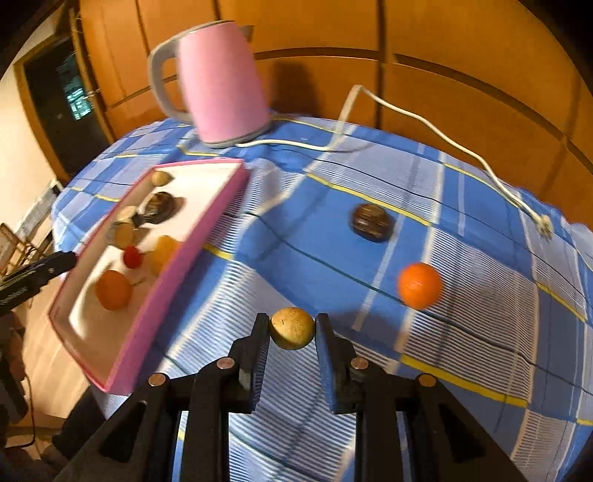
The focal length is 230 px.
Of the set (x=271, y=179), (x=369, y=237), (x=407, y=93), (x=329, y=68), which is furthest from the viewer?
(x=329, y=68)

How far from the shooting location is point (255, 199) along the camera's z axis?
0.237m

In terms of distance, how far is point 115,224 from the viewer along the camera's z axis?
0.225 meters

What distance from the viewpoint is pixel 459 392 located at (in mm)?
124

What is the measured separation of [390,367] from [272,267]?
12.8 centimetres

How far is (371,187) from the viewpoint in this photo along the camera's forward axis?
26.8 centimetres

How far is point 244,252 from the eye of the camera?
0.193 meters

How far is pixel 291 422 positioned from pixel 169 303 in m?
0.147

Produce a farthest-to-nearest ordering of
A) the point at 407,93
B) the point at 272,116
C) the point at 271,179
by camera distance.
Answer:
1. the point at 272,116
2. the point at 407,93
3. the point at 271,179

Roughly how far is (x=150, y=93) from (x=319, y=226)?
0.940 metres

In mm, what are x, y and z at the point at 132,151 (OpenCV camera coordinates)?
(-480, -322, 506)

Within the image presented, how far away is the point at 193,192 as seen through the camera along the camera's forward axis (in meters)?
0.293

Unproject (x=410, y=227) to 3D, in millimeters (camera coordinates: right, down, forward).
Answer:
(133, -35, 228)

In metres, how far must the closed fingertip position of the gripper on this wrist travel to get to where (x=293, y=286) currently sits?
0.068

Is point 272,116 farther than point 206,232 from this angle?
Yes

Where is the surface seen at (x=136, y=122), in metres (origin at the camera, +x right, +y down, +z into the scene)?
(-0.780, -0.684, 0.791)

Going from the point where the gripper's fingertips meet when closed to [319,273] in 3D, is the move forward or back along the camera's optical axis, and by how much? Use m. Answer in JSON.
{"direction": "forward", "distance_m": 0.074}

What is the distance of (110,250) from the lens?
0.249 metres

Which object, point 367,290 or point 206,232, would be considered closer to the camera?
point 367,290

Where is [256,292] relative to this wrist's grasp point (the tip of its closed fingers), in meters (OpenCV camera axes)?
(-0.027, -0.011, 0.039)

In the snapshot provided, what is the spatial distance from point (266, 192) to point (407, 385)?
0.233 metres

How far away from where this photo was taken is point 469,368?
13.3cm

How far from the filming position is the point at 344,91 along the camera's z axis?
35.7 centimetres

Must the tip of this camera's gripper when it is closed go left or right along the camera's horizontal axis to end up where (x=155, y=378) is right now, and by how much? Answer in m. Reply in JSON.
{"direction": "left", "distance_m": 0.050}

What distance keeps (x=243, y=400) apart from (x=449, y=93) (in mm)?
479

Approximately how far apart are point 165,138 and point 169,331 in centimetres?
56.6
